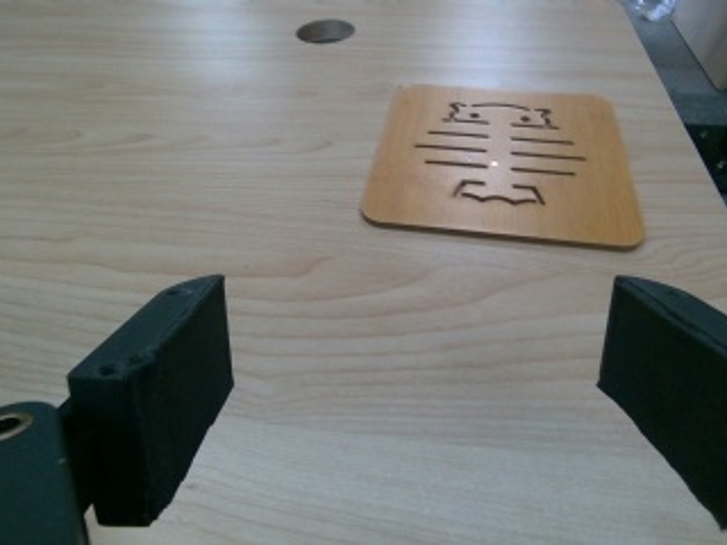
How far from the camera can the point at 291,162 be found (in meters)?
0.29

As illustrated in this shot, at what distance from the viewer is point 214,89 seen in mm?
355

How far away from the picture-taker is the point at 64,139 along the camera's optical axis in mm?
323

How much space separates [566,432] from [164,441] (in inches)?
5.81

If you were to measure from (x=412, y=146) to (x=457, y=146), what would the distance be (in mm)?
26

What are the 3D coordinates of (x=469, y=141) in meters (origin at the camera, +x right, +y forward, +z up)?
(0.063, 0.290, 0.077)

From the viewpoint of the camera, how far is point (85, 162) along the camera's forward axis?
30.3 cm

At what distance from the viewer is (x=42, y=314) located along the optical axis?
0.23m

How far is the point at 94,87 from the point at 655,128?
38.7cm

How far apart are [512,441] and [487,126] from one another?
197 mm

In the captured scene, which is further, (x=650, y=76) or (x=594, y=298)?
(x=650, y=76)

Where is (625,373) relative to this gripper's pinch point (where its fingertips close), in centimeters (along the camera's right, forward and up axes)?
(3.6, -2.3, -1.2)

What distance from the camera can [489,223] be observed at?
9.56 inches

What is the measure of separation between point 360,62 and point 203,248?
8.15 inches

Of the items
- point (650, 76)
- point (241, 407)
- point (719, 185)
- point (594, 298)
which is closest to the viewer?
point (241, 407)

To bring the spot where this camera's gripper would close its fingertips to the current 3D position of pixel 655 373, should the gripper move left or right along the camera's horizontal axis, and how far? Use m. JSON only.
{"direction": "right", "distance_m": 0.038}

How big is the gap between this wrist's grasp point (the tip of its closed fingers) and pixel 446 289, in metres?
0.11

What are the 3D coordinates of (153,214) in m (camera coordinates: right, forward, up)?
(-0.113, 0.267, 0.031)

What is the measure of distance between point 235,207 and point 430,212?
10.4cm

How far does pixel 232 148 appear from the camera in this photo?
0.30 m

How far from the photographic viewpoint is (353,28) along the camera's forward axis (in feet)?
1.36

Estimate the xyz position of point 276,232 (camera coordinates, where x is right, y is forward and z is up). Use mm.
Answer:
(-44, 252, 20)

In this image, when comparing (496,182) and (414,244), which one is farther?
(496,182)

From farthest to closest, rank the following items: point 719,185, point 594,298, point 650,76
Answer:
1. point 719,185
2. point 650,76
3. point 594,298

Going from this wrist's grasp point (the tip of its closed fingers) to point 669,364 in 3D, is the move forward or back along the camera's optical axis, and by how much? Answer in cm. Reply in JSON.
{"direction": "back", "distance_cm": 3.4}

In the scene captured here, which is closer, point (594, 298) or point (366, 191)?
point (594, 298)

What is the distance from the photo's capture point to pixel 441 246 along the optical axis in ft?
0.78
